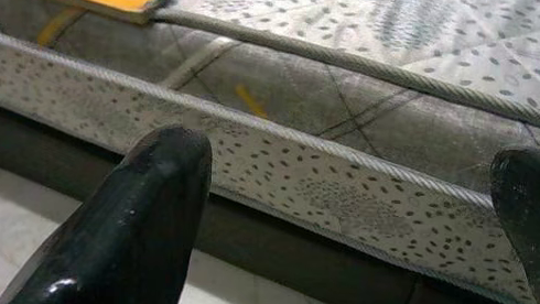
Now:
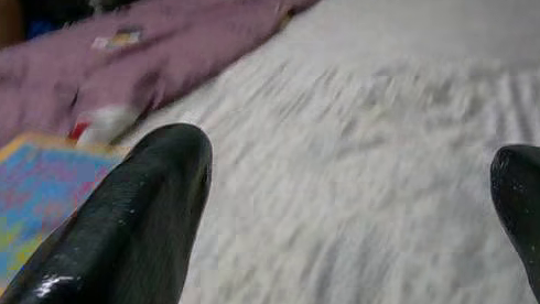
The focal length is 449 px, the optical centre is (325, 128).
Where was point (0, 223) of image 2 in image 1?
out of view
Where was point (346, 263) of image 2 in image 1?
[409, 10]
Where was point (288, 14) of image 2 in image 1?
out of view
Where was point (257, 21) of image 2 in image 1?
out of view
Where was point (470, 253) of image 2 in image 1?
[520, 13]
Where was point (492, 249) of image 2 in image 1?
out of view
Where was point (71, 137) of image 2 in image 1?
out of view
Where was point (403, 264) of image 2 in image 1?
[460, 15]
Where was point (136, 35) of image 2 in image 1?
out of view
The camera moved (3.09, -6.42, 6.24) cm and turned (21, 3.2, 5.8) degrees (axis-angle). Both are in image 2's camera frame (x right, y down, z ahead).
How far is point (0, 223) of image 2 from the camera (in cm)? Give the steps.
Same point in image 1: out of view, so can't triangulate
Depth by eye ≈ 36.7 cm
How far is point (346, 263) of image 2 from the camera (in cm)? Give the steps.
Same point in image 1: (409, 10)
Lens distortion: small
Without the rotation = (409, 10) rotated by (-21, -3.2, -5.8) degrees = (377, 171)
Disparity in y = 171 - 263 = -92 px
Pixels from centre = 171 - 128 = 43 px
Depth = (focal length * move down - pixels from centre * move ahead) / disparity = (449 * (-6.42) - 43 * 6.24) / (-92) = (-2882.58 - 268.32) / (-92) = -3150.9 / (-92) = 34.2 cm
